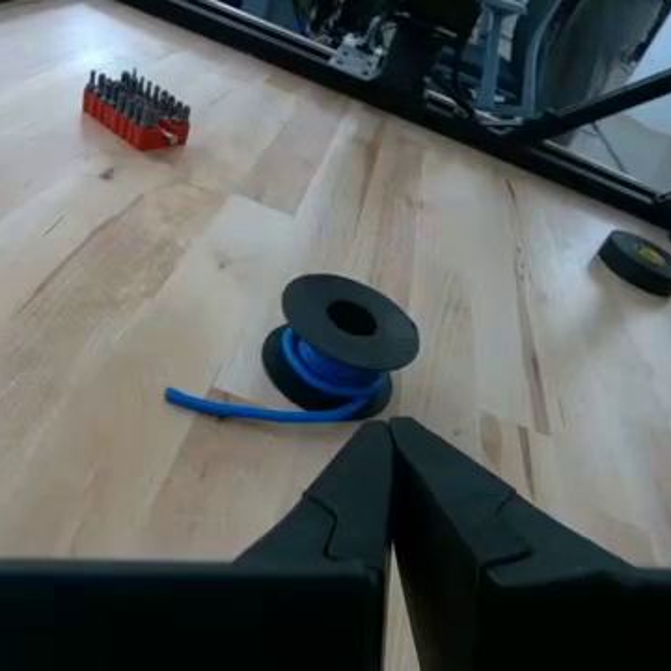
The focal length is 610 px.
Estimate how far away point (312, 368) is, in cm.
27.0
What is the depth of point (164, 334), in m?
0.28
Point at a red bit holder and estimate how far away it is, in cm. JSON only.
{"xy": [129, 105], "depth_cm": 40.4}
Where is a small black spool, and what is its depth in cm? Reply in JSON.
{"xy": [345, 317], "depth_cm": 29.1}
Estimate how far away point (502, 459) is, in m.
0.29
